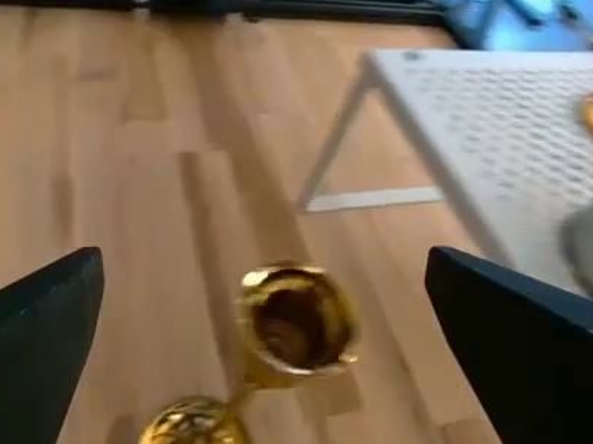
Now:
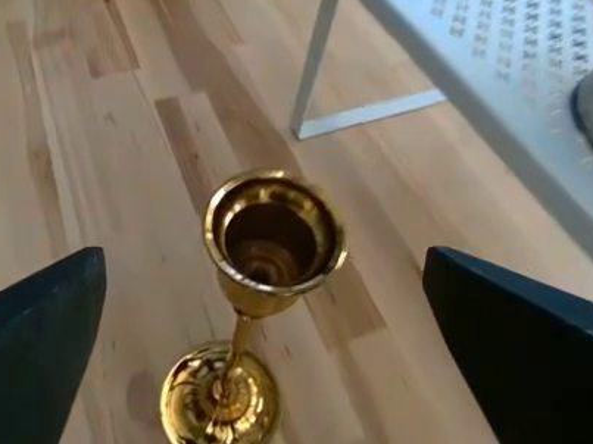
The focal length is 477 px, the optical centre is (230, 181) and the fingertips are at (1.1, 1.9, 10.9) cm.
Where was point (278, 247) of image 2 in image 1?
[295, 329]
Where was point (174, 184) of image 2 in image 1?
[182, 234]
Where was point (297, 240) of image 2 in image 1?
[316, 328]
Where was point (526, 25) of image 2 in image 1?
[529, 154]
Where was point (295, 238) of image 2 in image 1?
[311, 325]
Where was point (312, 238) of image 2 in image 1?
[329, 329]
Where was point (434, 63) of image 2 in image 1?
[445, 175]
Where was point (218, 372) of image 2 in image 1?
[199, 429]
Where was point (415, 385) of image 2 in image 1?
out of view
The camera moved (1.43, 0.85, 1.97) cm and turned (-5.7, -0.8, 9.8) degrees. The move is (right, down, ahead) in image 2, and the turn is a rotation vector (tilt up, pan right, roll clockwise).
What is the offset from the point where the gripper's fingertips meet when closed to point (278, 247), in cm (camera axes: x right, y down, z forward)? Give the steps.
Match in image 1: (295, 329)
Lens distortion: small
Corrected for the turn = (295, 329) rotated by (5.7, 0.8, -9.8) degrees = (320, 266)
Parallax in x = 320 − 278 = 42 px
Pixels from centre = 320 − 230 = 90 px
Depth = (focal length × move right − pixels from centre × move ahead) / parallax = (477 × 1.43 − 90 × 1.97) / 42 = (682.11 − 177.3) / 42 = 504.81 / 42 = 12.0 cm
Right of the camera = (x − centre x) × depth / focal length = (278 − 230) × 12.0 / 477 = 1.2 cm
Down from the camera = (y − centre y) × depth / focal length = (247 − 181) × 12.0 / 477 = 1.7 cm
From the fingertips = (right, down, depth) − fingertips = (1.2, 1.7, 12.0) − (1.1, 1.9, 10.9) = (0.1, -0.2, 1.1) cm
Would closing now pinch that exact spot? maybe
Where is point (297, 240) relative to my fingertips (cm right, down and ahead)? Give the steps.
Match in image 1: (316, 328)
Lens distortion: small
Corrected for the turn = (316, 328) rotated by (5.7, 0.8, -9.8) degrees = (340, 261)
Parallax in x = 340 − 297 = 43 px
Pixels from centre = 340 − 230 = 110 px
Depth = (focal length × move right − pixels from centre × move ahead) / parallax = (477 × 1.43 − 110 × 1.97) / 43 = (682.11 − 216.7) / 43 = 465.41 / 43 = 10.8 cm
Right of the camera = (x − centre x) × depth / focal length = (297 − 230) × 10.8 / 477 = 1.5 cm
Down from the camera = (y − centre y) × depth / focal length = (240 − 181) × 10.8 / 477 = 1.3 cm
From the fingertips = (right, down, depth) − fingertips = (1.5, 1.3, 10.8) − (1.1, 1.9, 10.9) = (0.4, -0.6, -0.1) cm
Would closing now pinch that exact spot? yes
